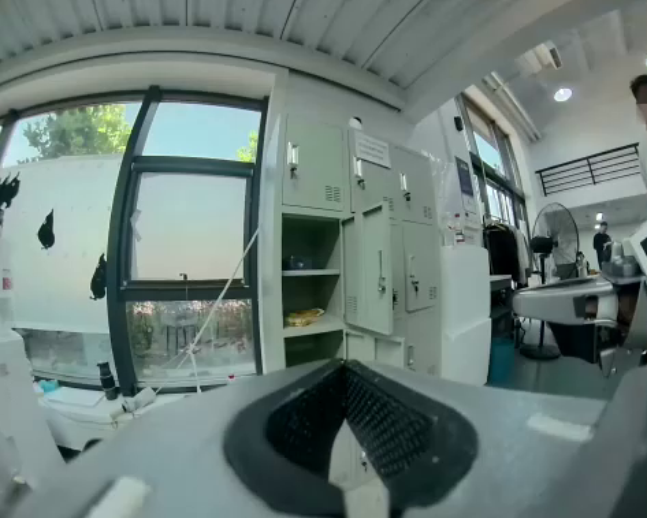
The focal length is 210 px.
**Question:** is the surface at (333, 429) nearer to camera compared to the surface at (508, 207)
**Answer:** Yep

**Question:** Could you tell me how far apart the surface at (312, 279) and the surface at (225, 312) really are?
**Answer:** 78.0 centimetres

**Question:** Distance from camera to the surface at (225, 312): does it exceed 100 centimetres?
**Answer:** Yep

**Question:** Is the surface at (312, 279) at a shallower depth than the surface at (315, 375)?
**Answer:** Nope

